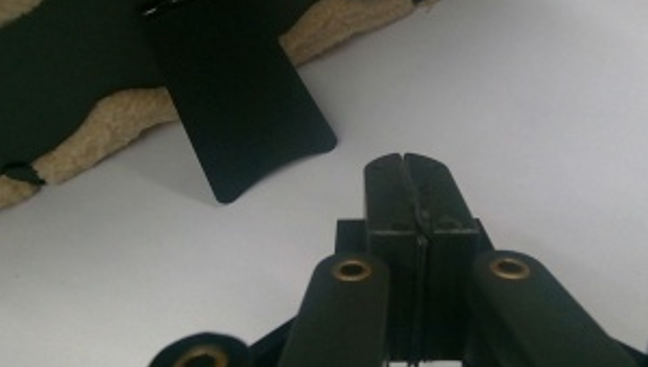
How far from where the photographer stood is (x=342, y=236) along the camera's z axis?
3.52 inches

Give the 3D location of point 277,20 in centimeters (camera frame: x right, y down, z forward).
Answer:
(-1.7, -6.2, 17.9)

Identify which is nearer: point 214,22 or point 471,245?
point 471,245

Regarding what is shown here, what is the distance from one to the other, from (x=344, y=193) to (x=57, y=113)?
10.3 cm

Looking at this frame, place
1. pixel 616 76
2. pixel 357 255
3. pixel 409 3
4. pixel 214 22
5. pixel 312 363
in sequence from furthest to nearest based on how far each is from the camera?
1. pixel 409 3
2. pixel 616 76
3. pixel 214 22
4. pixel 357 255
5. pixel 312 363

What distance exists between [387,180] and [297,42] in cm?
11.5

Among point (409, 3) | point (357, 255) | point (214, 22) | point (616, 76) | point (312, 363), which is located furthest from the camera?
point (409, 3)

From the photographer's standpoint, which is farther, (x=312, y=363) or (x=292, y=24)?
(x=292, y=24)

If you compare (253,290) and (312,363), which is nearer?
(312,363)

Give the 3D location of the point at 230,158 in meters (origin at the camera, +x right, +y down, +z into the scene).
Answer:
(-0.034, -0.009, 0.176)

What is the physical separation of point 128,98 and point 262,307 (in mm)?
90

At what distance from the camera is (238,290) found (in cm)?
16.6

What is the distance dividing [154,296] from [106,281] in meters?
0.020

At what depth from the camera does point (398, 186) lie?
9.2 centimetres

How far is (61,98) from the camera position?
16.1cm

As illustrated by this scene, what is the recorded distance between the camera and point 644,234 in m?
0.150

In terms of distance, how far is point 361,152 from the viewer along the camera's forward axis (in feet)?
0.599

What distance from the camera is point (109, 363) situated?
0.162 metres

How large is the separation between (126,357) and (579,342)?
0.488 feet

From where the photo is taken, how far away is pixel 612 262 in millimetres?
148

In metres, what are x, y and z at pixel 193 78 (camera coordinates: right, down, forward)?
(-0.044, -0.036, 0.161)

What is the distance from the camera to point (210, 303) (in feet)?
0.543

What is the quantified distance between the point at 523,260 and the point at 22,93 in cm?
15.3
